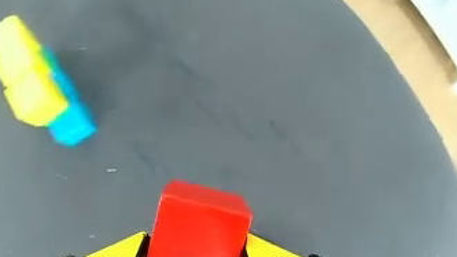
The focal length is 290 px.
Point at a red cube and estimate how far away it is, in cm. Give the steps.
Pixel: (196, 235)
Opposite edges: (154, 224), (244, 246)
Size in pixels = √((244 − 154)² + (246 − 224)²) = 93 px
Actual size ≈ 3.1 cm
Depth = focal length × actual size / size in pixels = 290 × 3.1 / 93 = 9.7 cm
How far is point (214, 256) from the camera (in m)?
0.091
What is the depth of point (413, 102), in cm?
28.7
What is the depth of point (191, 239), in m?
0.091
